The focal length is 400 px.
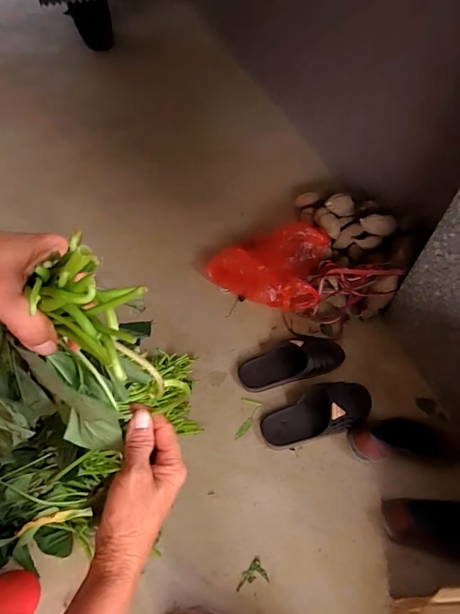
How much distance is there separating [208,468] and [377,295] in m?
0.593

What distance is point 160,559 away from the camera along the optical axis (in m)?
0.689

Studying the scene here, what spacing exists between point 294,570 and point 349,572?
98 millimetres

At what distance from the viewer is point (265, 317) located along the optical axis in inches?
41.06

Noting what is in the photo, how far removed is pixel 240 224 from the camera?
146.1 cm

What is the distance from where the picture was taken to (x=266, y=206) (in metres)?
1.487

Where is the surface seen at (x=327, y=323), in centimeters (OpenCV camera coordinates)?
(25.6, 4.3, 103.8)

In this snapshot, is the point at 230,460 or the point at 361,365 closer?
the point at 230,460

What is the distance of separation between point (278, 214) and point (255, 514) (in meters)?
0.921

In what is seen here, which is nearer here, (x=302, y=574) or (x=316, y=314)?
(x=302, y=574)

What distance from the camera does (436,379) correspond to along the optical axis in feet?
3.152

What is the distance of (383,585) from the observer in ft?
2.235

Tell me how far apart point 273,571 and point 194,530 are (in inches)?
6.21

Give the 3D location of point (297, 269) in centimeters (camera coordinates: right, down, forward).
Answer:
(20.0, -11.1, 117.9)

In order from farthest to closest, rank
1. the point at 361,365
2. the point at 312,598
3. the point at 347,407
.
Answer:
1. the point at 361,365
2. the point at 347,407
3. the point at 312,598

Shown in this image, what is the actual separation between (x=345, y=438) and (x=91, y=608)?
2.248ft

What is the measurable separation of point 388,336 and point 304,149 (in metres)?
1.370

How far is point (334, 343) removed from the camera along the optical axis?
3.241 feet

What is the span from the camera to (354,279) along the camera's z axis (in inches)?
41.41

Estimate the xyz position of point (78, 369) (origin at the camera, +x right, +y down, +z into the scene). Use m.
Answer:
(-0.132, 0.055, 0.348)

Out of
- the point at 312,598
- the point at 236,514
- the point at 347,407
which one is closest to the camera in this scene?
the point at 312,598

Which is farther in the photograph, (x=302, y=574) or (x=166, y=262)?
(x=166, y=262)

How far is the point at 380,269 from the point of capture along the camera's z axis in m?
1.028
